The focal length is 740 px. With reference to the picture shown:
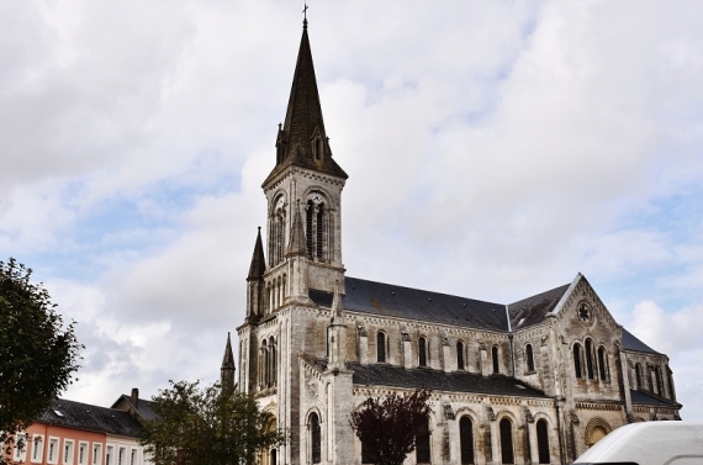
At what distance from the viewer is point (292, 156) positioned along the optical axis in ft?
166

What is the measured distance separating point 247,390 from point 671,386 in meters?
35.7

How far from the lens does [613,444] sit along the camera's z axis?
30.8ft

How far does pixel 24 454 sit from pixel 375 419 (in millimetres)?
22170

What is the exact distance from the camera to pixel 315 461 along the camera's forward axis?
41291 mm

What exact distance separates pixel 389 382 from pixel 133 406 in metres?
32.6

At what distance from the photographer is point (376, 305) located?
4894 centimetres

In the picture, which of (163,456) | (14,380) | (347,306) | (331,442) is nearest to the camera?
(14,380)

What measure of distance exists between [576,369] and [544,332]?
3.40 metres

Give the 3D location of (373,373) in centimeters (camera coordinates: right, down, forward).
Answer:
(129, 840, 4397)

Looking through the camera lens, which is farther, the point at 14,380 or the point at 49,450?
the point at 49,450

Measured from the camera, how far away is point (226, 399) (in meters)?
32.3

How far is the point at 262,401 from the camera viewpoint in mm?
46651

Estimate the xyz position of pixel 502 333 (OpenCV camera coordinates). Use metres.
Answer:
(11.00, 7.36, 53.51)

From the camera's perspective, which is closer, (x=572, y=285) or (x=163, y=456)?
(x=163, y=456)

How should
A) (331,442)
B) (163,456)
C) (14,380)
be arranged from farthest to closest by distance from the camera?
(331,442) → (163,456) → (14,380)

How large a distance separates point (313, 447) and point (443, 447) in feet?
24.5

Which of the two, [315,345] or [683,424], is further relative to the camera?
[315,345]

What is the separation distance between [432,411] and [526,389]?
10.3 meters

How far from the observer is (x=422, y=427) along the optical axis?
38.3 metres

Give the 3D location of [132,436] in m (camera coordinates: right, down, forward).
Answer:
(-16.95, 15.77, 57.11)

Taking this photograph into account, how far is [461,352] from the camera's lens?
51.1m

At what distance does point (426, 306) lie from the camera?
52017mm
